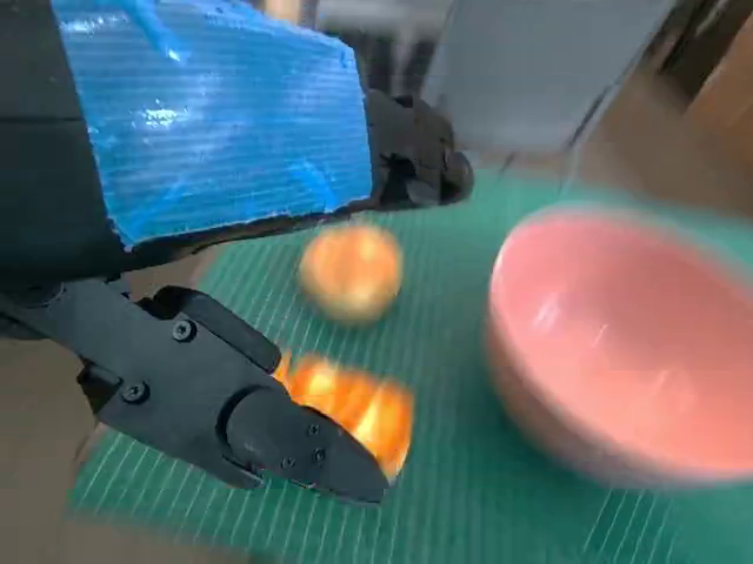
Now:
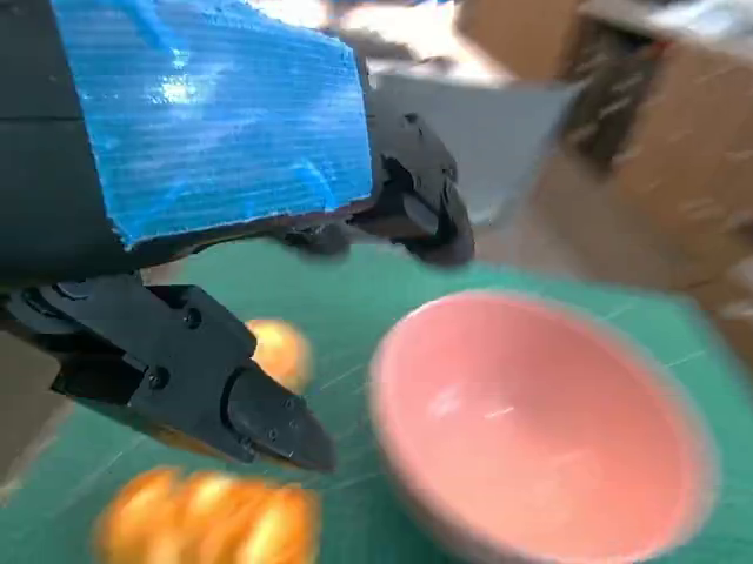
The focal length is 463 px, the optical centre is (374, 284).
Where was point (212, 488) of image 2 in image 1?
[319, 378]
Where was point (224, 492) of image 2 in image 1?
[333, 380]
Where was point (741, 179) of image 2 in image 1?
out of view
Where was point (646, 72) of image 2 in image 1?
out of view
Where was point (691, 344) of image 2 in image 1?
out of view
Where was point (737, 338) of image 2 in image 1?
out of view
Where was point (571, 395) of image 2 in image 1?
[670, 314]
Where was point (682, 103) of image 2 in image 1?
out of view
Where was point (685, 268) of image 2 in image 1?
out of view
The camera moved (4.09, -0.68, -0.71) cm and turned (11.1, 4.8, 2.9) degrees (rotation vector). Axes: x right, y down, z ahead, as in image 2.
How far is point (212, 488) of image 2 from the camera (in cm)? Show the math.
In image 1: (319, 378)
Lens distortion: small
With the camera's turn undone = (319, 378) rotated by (-11.1, -4.8, -2.9) degrees = (282, 483)
Shift in x = 282 − 212 = 70 px
Pixels from centre = 282 − 374 = -92 px
Depth = (focal length × move right − pixels from centre × move ahead) ÷ shift = (463 × 4.09 − (-92) × (-0.71)) ÷ 70 = (1893.67 − 65.32) ÷ 70 = 1828.35 ÷ 70 = 26.1 cm
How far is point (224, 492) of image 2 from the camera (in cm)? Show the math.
In image 1: (333, 380)
Lens distortion: small
With the camera's turn undone = (333, 380) rotated by (-11.1, -4.8, -2.9) degrees = (297, 484)
Shift in x = 297 − 224 = 73 px
Pixels from centre = 297 − 374 = -77 px
Depth = (focal length × move right − pixels from centre × move ahead) ÷ shift = (463 × 4.09 − (-77) × (-0.71)) ÷ 73 = (1893.67 − 54.67) ÷ 73 = 1839 ÷ 73 = 25.2 cm
